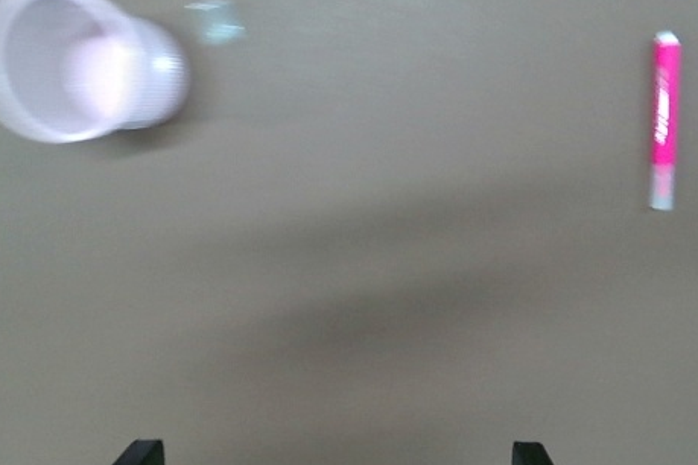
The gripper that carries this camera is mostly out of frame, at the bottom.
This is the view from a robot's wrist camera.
In end-effector terms, how much left/right and up/down until the tool tip points at the pink marker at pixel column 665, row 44 in centimetres? Roughly is fine. Reply in plain English.
22 centimetres to the right and 18 centimetres up to line up with the pink marker.
From this vantage point, how far off is the pink marker in centimetres? Roughly is fine. Reply in plain English.
Looks like 43 centimetres.
